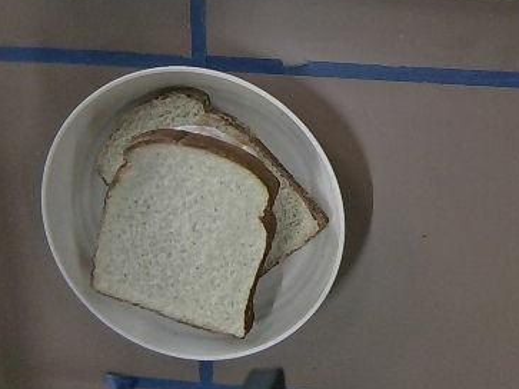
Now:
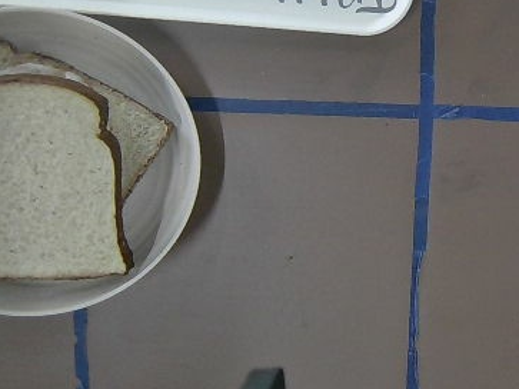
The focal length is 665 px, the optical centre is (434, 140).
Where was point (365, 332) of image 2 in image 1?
[500, 318]
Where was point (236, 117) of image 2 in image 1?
[369, 85]
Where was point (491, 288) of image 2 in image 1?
out of view
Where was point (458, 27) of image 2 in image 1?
out of view
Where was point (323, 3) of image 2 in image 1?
out of view
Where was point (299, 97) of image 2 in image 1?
[440, 64]
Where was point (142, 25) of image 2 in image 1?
out of view
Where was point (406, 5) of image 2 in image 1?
out of view
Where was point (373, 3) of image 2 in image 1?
out of view
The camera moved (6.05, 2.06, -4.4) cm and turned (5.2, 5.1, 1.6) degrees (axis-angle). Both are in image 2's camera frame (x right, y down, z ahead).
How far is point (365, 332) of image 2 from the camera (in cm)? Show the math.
In image 1: (500, 318)
Lens distortion: small
Corrected for the turn = (500, 318) rotated by (-5.2, -5.1, -1.6) degrees = (448, 382)
Parallax in x = 448 − 365 = 83 px
Pixels from centre = 448 − 434 = 14 px
Depth = (focal length × move right − pixels from centre × move ahead) / parallax = (665 × 6.05 − 14 × (-4.4)) / 83 = (4023.25 − (-61.6)) / 83 = 4084.85 / 83 = 49.2 cm
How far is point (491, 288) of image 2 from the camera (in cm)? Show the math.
In image 1: out of view, so can't triangulate
Depth ≈ 49.0 cm
